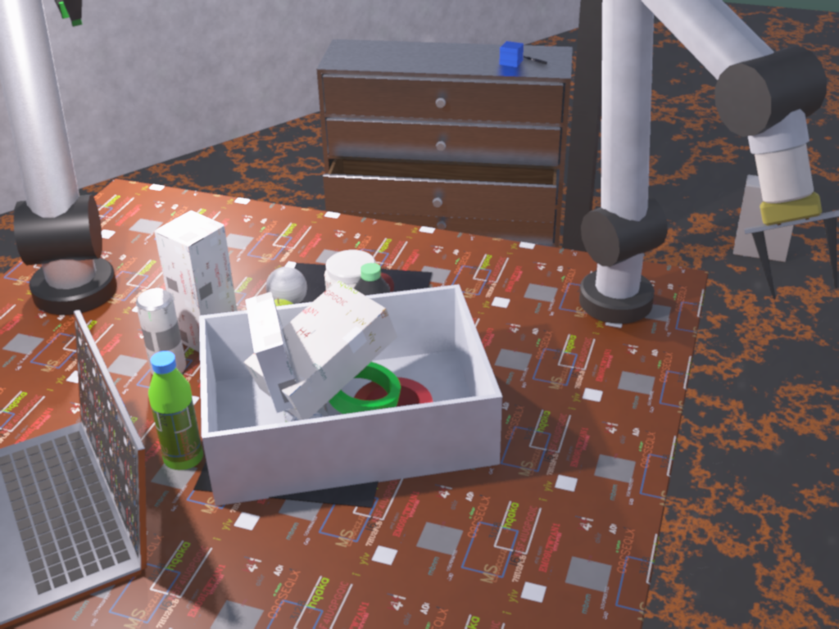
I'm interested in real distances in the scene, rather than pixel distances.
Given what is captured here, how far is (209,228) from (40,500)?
17.60 inches

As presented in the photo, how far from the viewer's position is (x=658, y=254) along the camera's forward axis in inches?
136.04

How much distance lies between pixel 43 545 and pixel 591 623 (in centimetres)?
67.3

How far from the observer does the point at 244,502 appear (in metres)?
1.342

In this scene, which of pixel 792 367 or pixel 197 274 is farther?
pixel 792 367

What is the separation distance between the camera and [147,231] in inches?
74.77

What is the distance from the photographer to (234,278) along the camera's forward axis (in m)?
1.766

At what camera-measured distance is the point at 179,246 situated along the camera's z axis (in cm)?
148.9

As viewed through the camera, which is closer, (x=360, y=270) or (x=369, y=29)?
(x=360, y=270)

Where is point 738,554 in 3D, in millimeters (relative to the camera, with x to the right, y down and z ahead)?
(746, 562, 2406)

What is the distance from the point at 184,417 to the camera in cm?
134.6

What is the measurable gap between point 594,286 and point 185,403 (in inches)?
27.25

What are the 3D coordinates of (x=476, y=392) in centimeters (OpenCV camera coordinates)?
(8.1, 11.1, 145.6)

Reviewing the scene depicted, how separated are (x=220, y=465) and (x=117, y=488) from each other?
130 mm

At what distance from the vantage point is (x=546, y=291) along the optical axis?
1719mm

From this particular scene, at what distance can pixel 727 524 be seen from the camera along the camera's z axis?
2482 millimetres

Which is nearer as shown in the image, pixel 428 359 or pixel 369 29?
pixel 428 359

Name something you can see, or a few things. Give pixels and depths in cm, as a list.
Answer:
- can (160, 325): 148.8 cm
- laptop (73, 500): 133.4 cm
